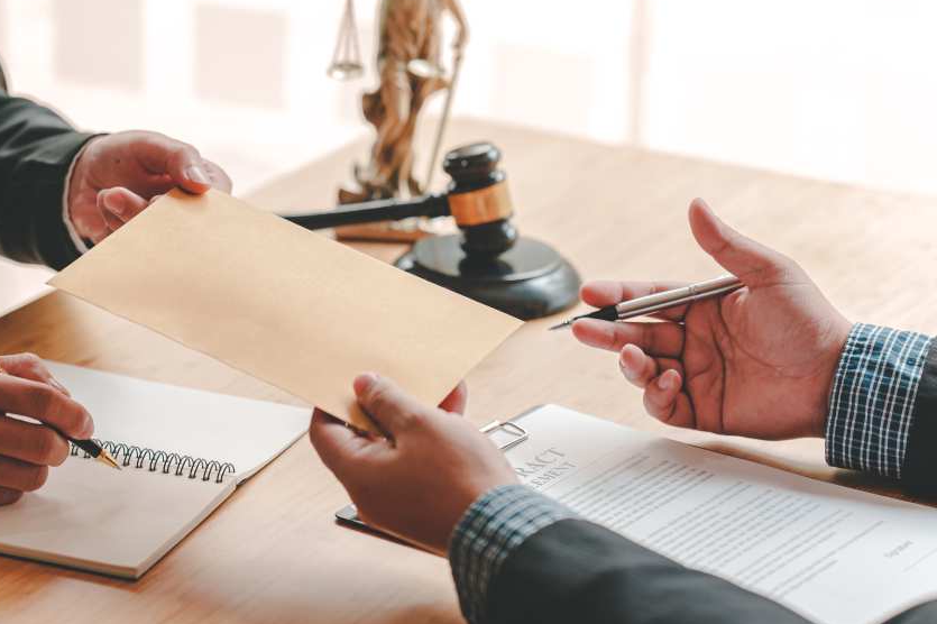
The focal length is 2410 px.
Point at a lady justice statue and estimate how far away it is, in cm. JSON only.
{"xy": [403, 31], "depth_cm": 165.5}
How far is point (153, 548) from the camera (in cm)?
124.8
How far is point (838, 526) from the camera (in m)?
1.251
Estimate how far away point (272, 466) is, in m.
1.350
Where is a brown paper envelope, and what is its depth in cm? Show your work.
Location: (284, 303)
Edge pixels: (82, 255), (481, 356)
Apparent size = √((481 − 82)² + (356 − 255)²) = 412 px
Real size ≈ 22.2 cm
Distance from the camera = focal length × real size / apparent size = 2410 × 22.2 / 412 = 129.9 cm
